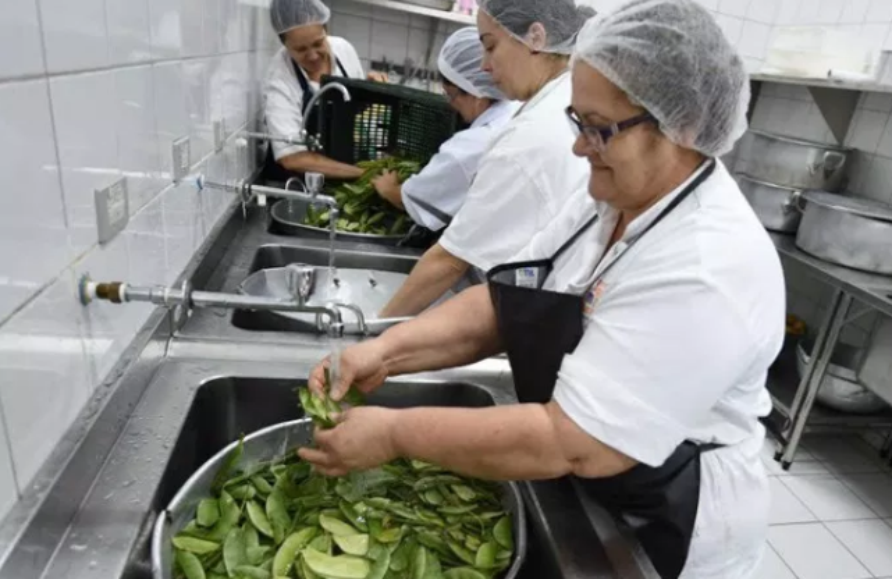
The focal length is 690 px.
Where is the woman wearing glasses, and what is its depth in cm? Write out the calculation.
Position in the image: (464, 145)
Endpoints: (423, 224), (479, 34)
Apparent size = sqrt((479 - 423)^2 + (224 - 34)^2) = 198 px
True size: about 56.9 cm
Distance from the camera = focal length * true size / apparent size = 690 * 56.9 / 198 = 198.3 cm
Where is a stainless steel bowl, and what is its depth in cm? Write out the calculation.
Position in the image: (841, 380)
Endpoints: (800, 340), (873, 412)
Apparent size = sqrt((873 - 800)^2 + (412 - 340)^2) = 103 px
True size: about 41.0 cm
Distance from the camera = focal length * true size / apparent size = 690 * 41.0 / 103 = 274.7 cm
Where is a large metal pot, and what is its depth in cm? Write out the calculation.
Position in the image: (796, 162)
Endpoints: (747, 155), (846, 171)
Apparent size = sqrt((846 - 747)^2 + (171 - 155)^2) = 100 px
True size: about 44.2 cm
Distance from the camera = focal length * true size / apparent size = 690 * 44.2 / 100 = 305.0 cm
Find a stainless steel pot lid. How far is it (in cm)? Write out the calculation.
Position in the image: (800, 141)
Endpoints: (749, 131), (853, 149)
Apparent size = sqrt((853 - 749)^2 + (149 - 131)^2) = 106 px
True size: about 47.0 cm
Distance from the camera = focal length * true size / apparent size = 690 * 47.0 / 106 = 305.9 cm
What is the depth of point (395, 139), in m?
2.410
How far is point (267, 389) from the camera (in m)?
1.390
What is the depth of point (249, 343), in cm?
144.9
